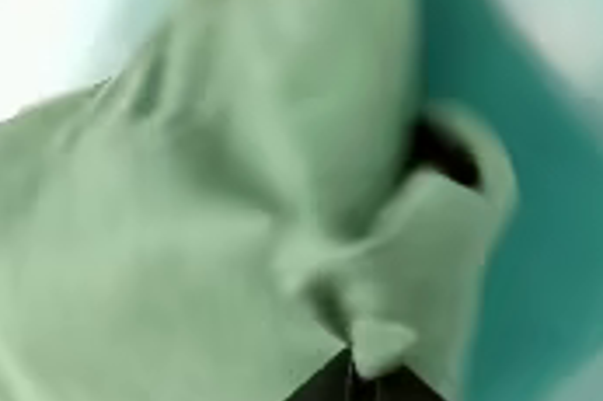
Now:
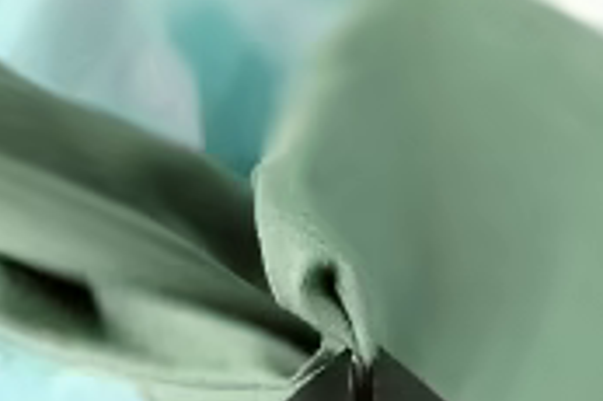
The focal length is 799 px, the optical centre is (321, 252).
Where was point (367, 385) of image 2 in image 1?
on the gripper
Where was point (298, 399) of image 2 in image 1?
on the gripper
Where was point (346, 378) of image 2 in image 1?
on the gripper
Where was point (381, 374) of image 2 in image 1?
on the gripper
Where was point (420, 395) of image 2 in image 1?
on the gripper
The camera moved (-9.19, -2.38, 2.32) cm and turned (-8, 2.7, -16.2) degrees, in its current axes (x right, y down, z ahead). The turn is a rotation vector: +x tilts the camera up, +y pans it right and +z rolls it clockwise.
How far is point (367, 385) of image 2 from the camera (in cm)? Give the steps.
In image 1: it moves with the camera, so can't triangulate
Depth by eye ≈ 15.2 cm
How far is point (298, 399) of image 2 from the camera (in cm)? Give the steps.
In image 1: it moves with the camera, so can't triangulate
Depth by eye ≈ 13.9 cm
